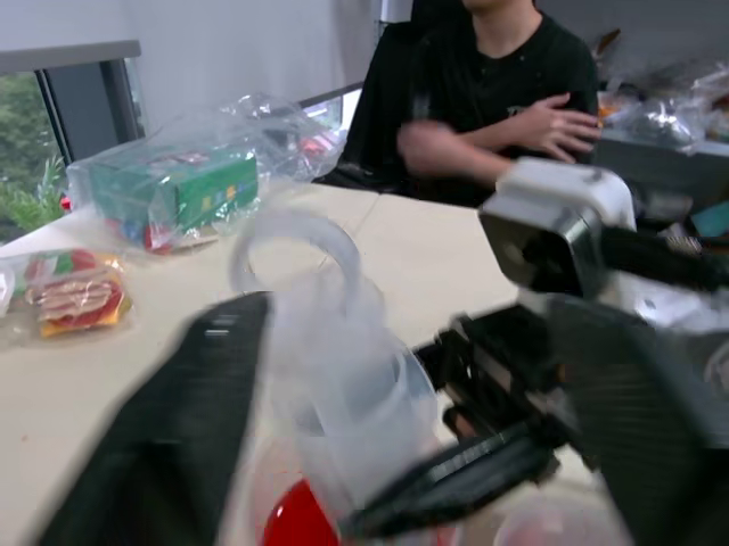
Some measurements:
Guess how far the surface at [658, 249] is from the lens.
129 mm
Depth of the surface at [242, 436] from the viewer?
78 mm
Hey, which is nearer the camera, the surface at [510, 133] or the surface at [444, 516]?
The surface at [444, 516]
Now find how far the surface at [342, 203] is from the surface at [510, 133].
425 mm
Estimate the camera's range to the surface at [419, 499].
124 mm
How far back from the lens is the surface at [342, 203]?
679 mm
